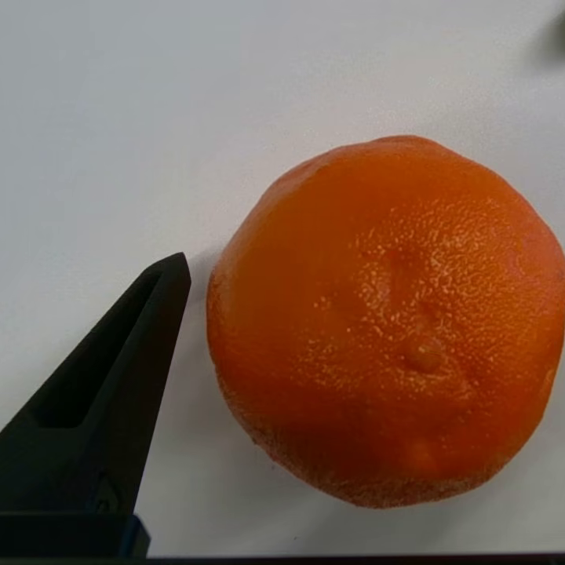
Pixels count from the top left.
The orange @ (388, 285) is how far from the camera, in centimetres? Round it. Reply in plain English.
Looking through the camera, the orange @ (388, 285) is about 8 cm away.
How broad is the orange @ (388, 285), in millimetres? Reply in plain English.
The span of the orange @ (388, 285) from edge to edge is 63 mm.
